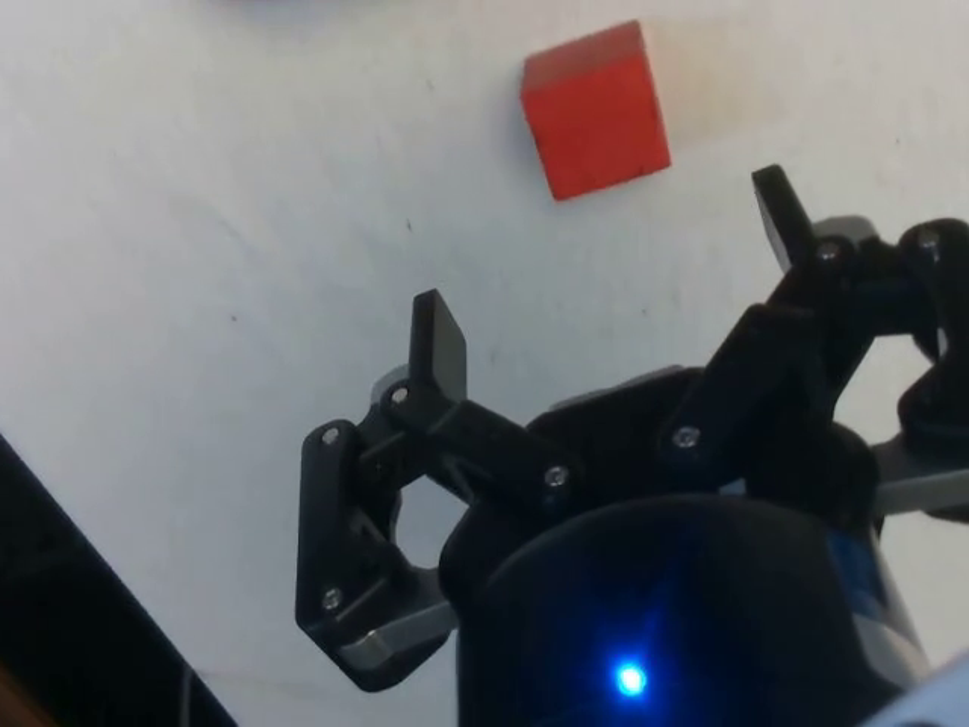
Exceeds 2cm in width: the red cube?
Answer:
Yes.
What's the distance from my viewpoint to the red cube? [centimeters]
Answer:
~35.7cm.
